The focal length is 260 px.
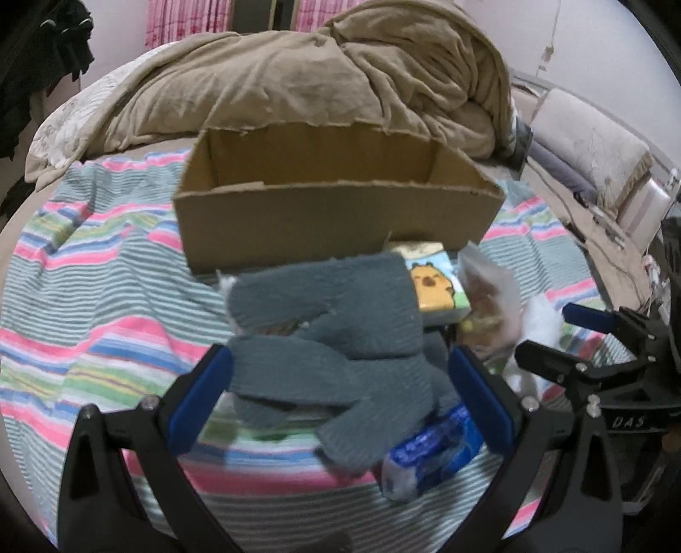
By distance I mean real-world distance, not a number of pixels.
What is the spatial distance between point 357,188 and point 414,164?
0.554ft

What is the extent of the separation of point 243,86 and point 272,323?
450 mm

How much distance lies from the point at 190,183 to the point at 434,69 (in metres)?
0.531

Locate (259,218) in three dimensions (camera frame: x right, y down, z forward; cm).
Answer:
(-4.5, -3.3, 14.2)

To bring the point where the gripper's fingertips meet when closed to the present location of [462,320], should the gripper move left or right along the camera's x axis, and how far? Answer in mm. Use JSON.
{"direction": "right", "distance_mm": 85}

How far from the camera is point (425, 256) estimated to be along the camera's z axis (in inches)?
7.05

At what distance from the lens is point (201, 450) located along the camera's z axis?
0.093 metres

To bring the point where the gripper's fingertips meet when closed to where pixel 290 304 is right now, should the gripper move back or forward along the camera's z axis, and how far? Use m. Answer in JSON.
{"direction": "back", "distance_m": 0.018}

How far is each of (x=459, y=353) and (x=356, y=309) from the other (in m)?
0.051

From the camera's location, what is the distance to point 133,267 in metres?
0.134

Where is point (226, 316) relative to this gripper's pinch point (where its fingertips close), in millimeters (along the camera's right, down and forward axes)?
(-70, -9, 21)

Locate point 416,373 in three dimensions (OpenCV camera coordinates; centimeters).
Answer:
(3.7, 4.6, 11.4)

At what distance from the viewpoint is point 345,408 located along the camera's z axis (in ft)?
0.335

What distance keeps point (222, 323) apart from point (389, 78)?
0.516 m

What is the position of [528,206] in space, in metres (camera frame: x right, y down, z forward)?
(0.333, -0.122, 0.358)

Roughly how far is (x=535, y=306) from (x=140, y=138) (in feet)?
2.078

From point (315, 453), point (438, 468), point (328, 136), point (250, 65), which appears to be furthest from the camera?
point (250, 65)

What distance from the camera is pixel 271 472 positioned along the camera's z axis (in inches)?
3.93

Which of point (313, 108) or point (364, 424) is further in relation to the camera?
point (313, 108)

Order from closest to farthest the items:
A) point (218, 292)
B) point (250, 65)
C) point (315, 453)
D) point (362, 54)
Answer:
point (315, 453) < point (218, 292) < point (250, 65) < point (362, 54)

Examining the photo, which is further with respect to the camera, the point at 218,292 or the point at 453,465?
the point at 218,292

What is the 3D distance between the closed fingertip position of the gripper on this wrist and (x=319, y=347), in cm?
2.3

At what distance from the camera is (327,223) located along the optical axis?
159 millimetres

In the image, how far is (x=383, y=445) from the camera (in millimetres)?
93

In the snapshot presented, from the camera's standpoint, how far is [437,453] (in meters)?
0.097

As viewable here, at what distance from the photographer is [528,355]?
11.9cm
